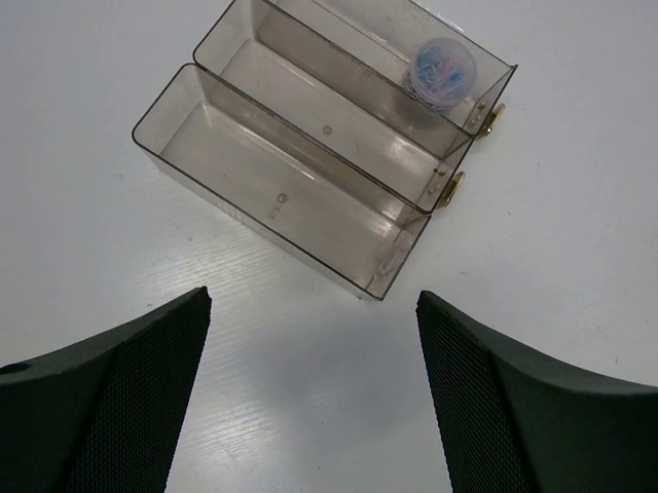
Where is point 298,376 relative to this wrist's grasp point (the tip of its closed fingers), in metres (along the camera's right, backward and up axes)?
(-0.019, -0.198, -0.093)

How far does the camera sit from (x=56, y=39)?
0.356 meters

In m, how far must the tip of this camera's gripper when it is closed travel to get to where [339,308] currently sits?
0.214

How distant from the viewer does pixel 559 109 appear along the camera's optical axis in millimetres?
417

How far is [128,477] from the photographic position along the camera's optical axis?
9.2 centimetres

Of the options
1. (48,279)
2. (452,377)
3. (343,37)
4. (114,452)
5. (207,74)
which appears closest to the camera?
(114,452)

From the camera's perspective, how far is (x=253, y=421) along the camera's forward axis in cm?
33.8

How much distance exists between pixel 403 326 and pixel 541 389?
1.009 feet

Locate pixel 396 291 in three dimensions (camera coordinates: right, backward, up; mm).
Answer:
(63, -369, -39)

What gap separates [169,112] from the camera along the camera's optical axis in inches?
12.80

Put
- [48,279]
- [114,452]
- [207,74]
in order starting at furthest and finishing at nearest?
[48,279]
[207,74]
[114,452]

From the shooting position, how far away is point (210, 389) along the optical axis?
337mm

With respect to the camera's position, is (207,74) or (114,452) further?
(207,74)

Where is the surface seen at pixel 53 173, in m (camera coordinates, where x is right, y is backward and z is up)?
(-0.235, -0.342, 0.065)

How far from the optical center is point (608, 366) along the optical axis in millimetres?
387

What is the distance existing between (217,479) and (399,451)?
0.156m

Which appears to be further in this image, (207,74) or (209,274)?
(209,274)

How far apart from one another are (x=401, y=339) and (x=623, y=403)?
12.84 inches

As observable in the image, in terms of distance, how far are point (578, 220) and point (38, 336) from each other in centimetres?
50.6

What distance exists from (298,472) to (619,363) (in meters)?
0.324

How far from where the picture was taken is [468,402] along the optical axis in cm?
9.5

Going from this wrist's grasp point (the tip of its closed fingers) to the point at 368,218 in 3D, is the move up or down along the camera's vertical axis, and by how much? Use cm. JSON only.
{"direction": "up", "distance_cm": 4.6}

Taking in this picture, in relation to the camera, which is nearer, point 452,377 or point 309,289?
point 452,377

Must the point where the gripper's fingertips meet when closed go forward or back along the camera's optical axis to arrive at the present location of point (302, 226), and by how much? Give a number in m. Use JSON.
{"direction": "forward", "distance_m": 0.214}

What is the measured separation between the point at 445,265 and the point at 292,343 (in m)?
0.159

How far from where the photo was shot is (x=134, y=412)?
94mm

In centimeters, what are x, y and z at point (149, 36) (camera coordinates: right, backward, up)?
(-16.4, -36.8, 19.7)
